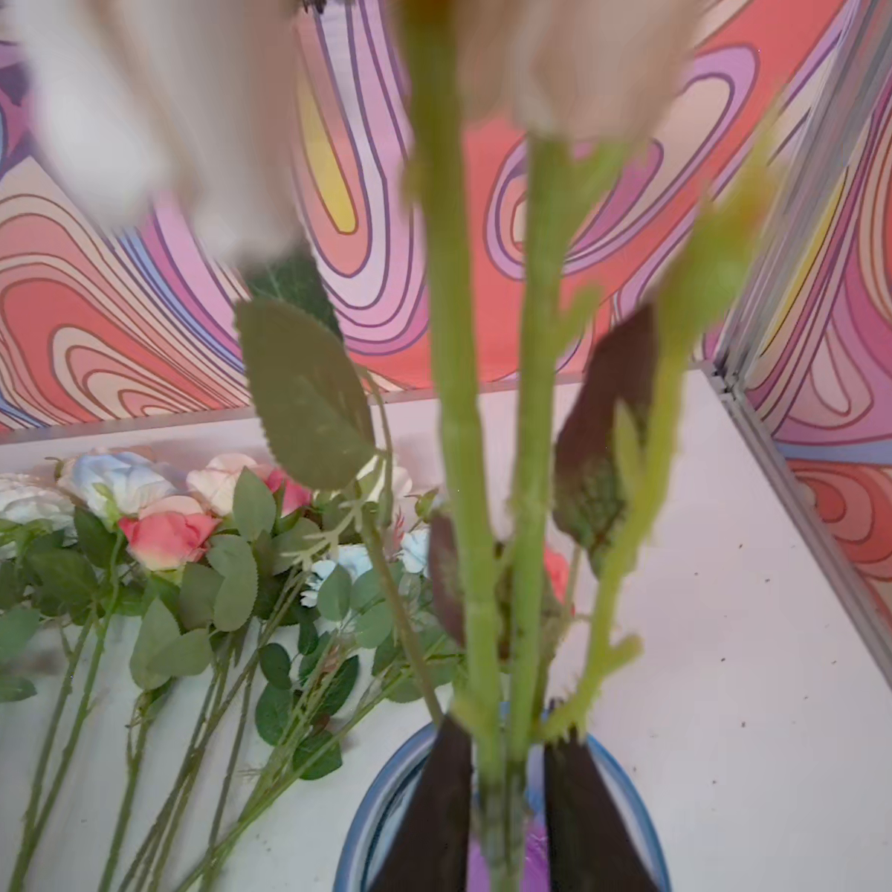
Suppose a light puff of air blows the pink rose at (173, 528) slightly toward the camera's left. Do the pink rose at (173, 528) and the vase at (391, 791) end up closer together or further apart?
further apart
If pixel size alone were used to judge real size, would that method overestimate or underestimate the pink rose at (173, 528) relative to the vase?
underestimate
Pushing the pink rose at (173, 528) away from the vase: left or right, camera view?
left
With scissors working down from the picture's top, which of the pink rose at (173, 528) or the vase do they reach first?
the pink rose
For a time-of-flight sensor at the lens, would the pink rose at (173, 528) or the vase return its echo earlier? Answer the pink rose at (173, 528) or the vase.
the vase
